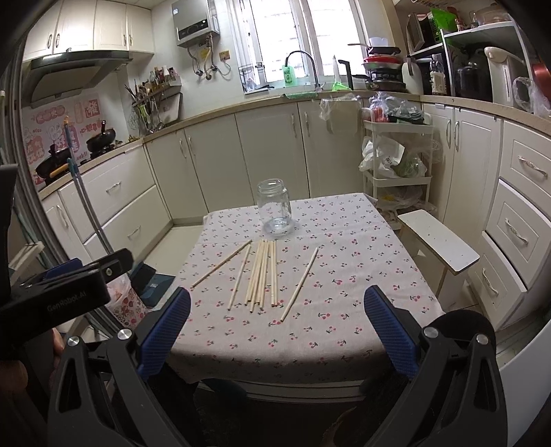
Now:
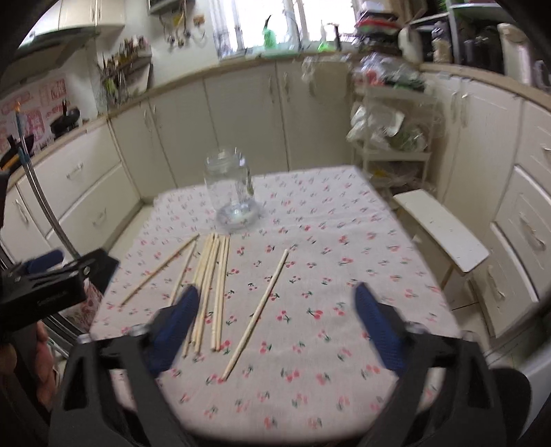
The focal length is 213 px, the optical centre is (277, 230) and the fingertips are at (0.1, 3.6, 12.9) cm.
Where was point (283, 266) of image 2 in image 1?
[315, 257]
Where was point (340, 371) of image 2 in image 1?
[355, 312]
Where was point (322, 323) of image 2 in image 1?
[342, 286]
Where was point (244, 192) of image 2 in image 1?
[284, 211]
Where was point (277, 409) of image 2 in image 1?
[317, 335]
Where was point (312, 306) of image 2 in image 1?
[335, 278]
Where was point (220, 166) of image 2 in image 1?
[268, 192]
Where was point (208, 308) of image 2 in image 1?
[267, 283]
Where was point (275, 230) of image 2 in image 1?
[308, 236]
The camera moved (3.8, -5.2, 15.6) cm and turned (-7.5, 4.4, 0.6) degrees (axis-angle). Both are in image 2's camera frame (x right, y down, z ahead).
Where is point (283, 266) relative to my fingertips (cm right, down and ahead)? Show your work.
Match in image 1: (315, 257)
Lens distortion: small
Without the rotation = (315, 257) rotated by (7.5, -4.4, -0.6) degrees = (298, 229)
Parallax in y = 229 − 266 = -37 px
Pixels from centre = 229 − 230 = -1 px
Depth = (focal length × move down − pixels from centre × move ahead) / parallax = (213 × (-5.2) − (-1) × 15.6) / (-37) = (-1107.6 − (-15.6)) / (-37) = -1092 / (-37) = 29.5 cm
Right of the camera = (x − centre x) × depth / focal length = (283 − 277) × 29.5 / 213 = 0.8 cm
Down from the camera = (y − centre y) × depth / focal length = (266 − 230) × 29.5 / 213 = 5.0 cm
From the fingertips = (right, down, depth) − fingertips = (0.8, 5.0, 29.5) − (0.1, 3.6, 12.9) = (0.7, 1.4, 16.6) cm
Would the fingertips close on that exact spot? no
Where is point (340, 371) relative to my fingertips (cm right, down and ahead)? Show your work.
Match in image 1: (355, 312)
Lens distortion: too large to triangulate
Estimated depth ≈ 16.9 cm
Right of the camera ≈ 6.3 cm
Down from the camera ≈ 14.0 cm
From the fingertips = (right, down, depth) − fingertips = (6.3, 14.0, 16.9) − (0.1, 3.6, 12.9) = (6.2, 10.4, 4.0) cm
Would the fingertips close on that exact spot? no
